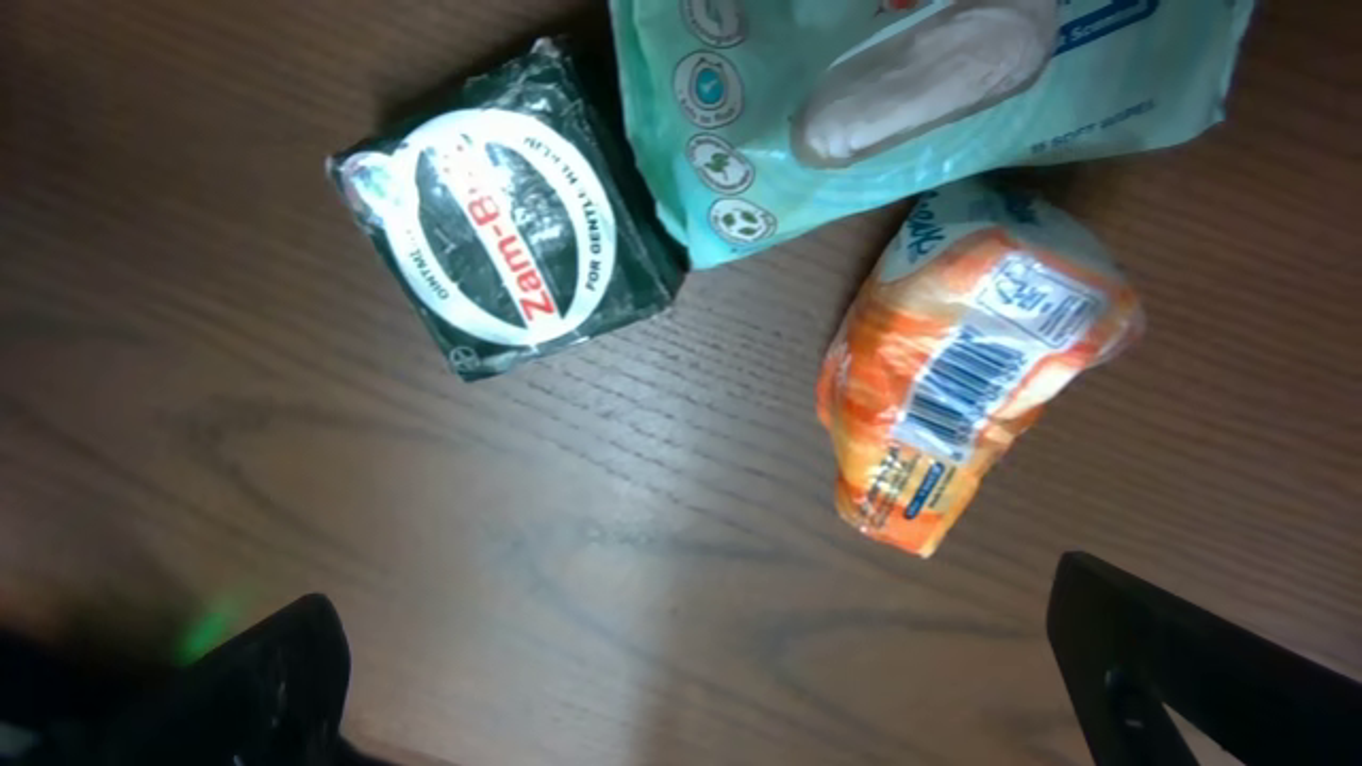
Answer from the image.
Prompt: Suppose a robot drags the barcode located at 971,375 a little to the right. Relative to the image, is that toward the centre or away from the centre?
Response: Away from the centre

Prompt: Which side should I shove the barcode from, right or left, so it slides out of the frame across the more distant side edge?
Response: Right

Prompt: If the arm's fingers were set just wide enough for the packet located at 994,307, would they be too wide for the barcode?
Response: Yes

